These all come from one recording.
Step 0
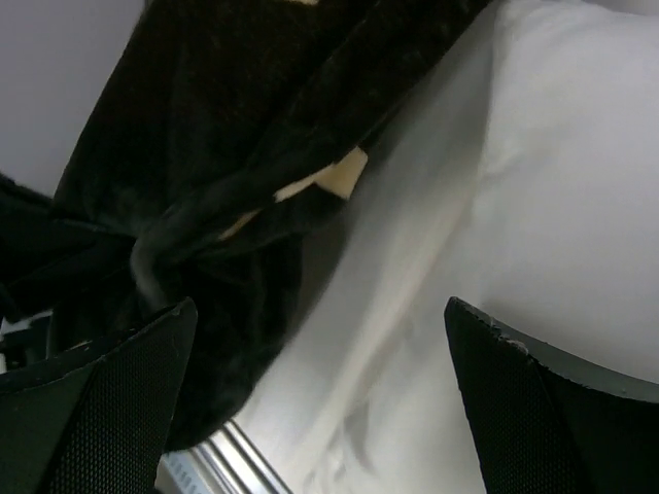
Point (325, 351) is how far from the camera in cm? About 36.9 centimetres
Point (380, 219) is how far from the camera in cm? About 34.0 centimetres
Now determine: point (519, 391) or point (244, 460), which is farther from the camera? Point (244, 460)
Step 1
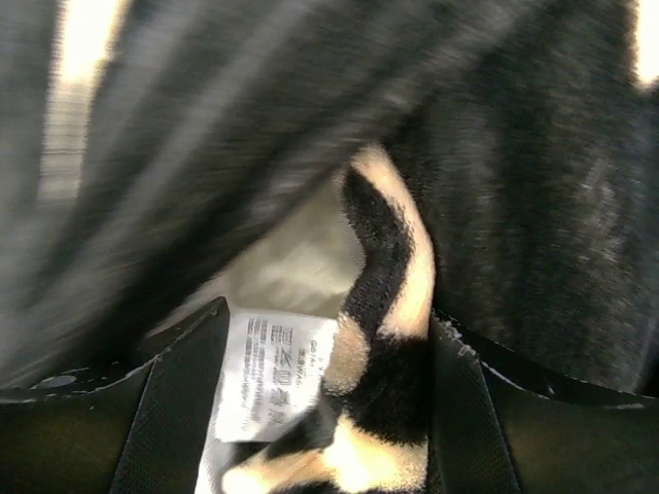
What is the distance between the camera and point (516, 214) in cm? About 12.3 centimetres
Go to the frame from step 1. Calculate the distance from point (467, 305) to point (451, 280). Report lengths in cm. About 0.9 centimetres
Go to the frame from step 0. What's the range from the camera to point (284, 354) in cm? About 39.5 centimetres
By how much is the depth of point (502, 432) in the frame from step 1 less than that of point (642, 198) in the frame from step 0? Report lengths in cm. 5.2 centimetres
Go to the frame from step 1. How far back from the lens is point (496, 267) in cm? About 12.3 centimetres
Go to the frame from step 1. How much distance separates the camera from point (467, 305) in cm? About 12.7 centimetres
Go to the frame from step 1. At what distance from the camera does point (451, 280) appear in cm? About 12.7 centimetres
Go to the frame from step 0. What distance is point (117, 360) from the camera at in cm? About 9.4 centimetres
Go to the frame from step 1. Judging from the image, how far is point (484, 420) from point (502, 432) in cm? About 0.9 centimetres
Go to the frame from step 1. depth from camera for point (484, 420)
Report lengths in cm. About 8.3 centimetres
